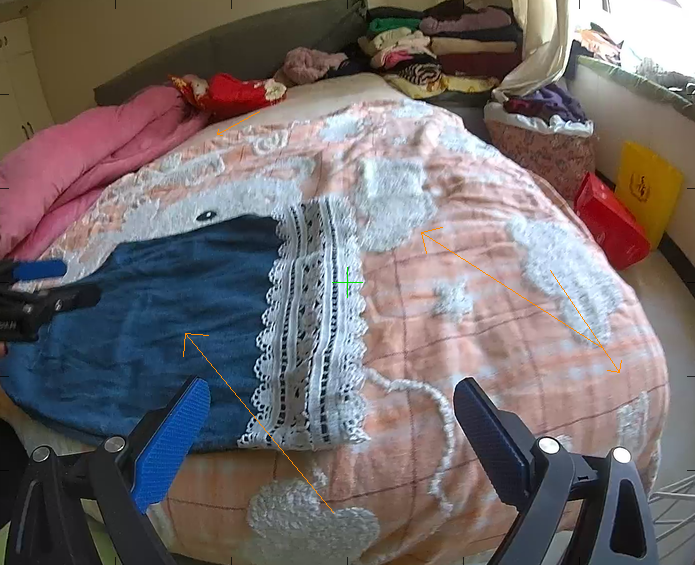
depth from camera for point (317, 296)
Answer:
About 19.0 cm from the camera.
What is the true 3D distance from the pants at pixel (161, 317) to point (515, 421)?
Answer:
Looks like 24.8 cm.
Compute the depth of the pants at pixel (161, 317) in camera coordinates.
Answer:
I'd say 21.5 cm.
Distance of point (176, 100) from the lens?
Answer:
Close to 95.5 cm.
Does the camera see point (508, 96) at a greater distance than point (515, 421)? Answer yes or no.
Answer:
Yes.
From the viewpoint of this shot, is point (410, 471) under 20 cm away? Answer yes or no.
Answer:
Yes.
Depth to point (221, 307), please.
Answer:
Roughly 21.0 cm.
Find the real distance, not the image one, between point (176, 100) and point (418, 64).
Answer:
Straight line: 116.1 cm.
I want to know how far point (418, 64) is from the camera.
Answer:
123.0 cm, roughly.
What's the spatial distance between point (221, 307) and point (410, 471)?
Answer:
Straight line: 16.8 cm.
